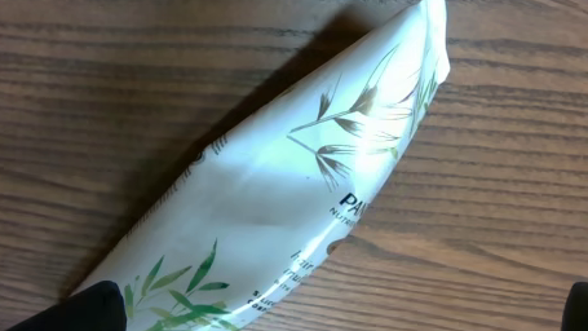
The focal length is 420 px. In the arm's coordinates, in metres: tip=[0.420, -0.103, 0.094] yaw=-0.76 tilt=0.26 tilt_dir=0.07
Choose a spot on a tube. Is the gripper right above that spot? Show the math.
Tube: at (252, 216)
Spot straight below the gripper: (307, 218)
Offset right in the picture ≈ -0.019 m
Offset up in the picture ≈ -0.002 m
Picture right, in the arm's axes = (cos(yaw), sin(yaw)) = (cos(-0.76), sin(-0.76)) = (0.725, -0.689)
Picture up, in the arm's axes = (-sin(yaw), cos(yaw)) = (0.689, 0.725)
Move = offset right · picture right + offset up · picture up = -0.019 · (0.725, -0.689) + (-0.002) · (0.689, 0.725) = (-0.015, 0.012) m
Target = tip + move = (0.420, -0.103) + (-0.015, 0.012) = (0.405, -0.091) m
Distance to move = √((-0.015)² + 0.012²) = 0.019 m
Lined up (within 0.02 m)? 0.019 < 0.02, so yes
